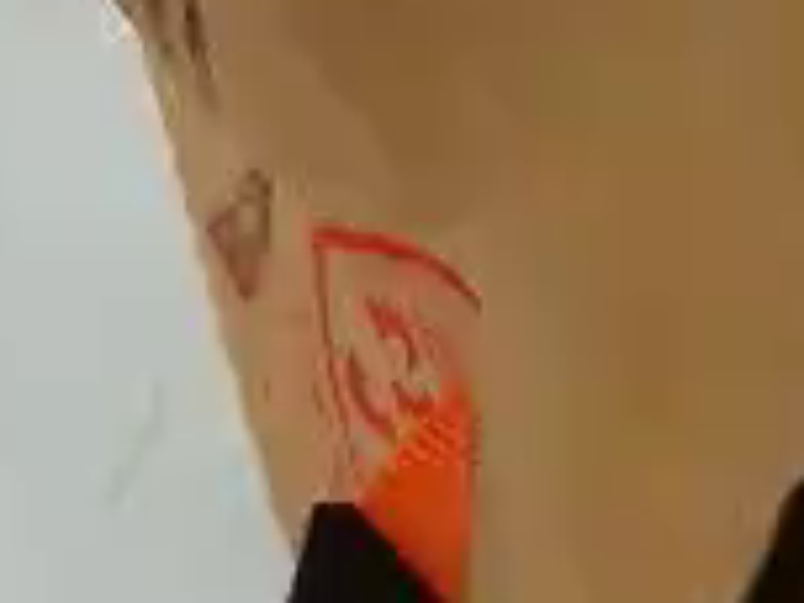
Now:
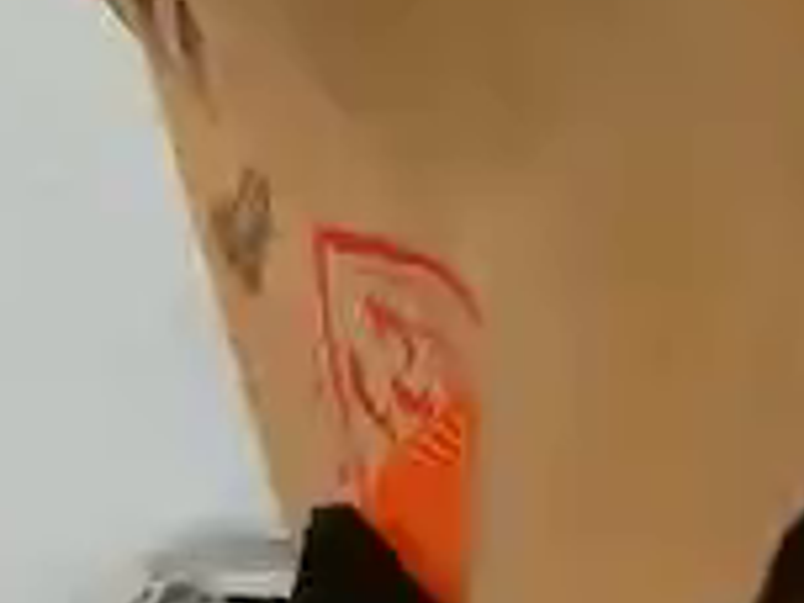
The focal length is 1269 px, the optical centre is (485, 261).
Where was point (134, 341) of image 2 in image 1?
[43, 541]
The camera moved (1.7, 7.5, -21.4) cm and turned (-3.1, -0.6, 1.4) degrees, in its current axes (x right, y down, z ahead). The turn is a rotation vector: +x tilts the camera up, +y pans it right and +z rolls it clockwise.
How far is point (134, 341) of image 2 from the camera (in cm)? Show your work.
Same point in image 1: (43, 541)
Lens distortion: small
Without the rotation = (43, 541) rotated by (3.1, 0.6, -1.4) degrees = (68, 479)
Parallax in y = 479 - 341 = 138 px
Pixels from centre = 479 - 261 = 218 px
Depth = (focal length * move down - pixels from centre * move ahead) / parallax = (1269 * 7.5 - 218 * (-21.4)) / 138 = (9517.5 - (-4665.2)) / 138 = 14182.7 / 138 = 102.8 cm
